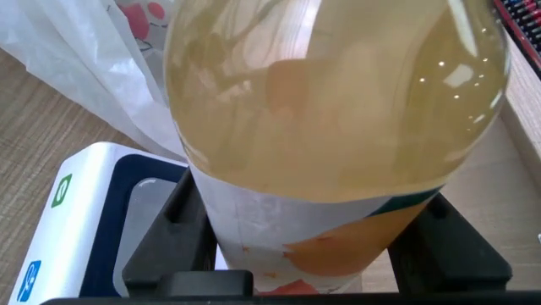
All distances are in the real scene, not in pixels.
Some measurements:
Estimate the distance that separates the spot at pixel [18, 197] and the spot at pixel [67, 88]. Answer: around 0.071 meters
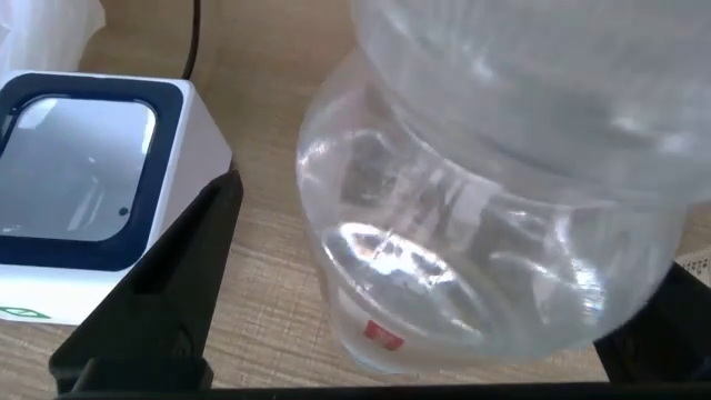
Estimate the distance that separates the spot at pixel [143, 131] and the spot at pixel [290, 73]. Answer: around 0.134 meters
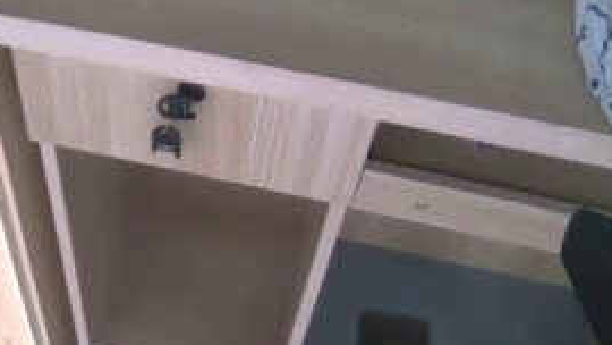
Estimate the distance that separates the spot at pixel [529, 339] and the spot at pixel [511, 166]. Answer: around 0.694 meters
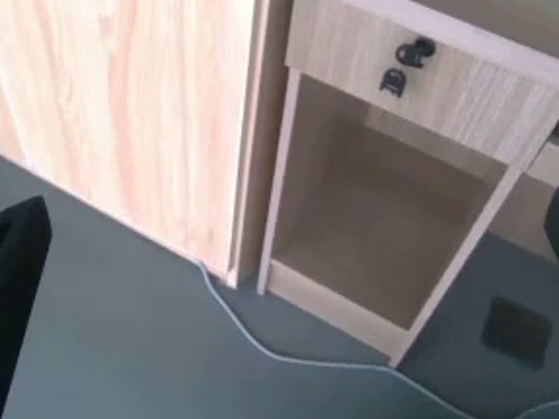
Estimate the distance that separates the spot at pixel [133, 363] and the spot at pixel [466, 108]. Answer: around 0.696 meters
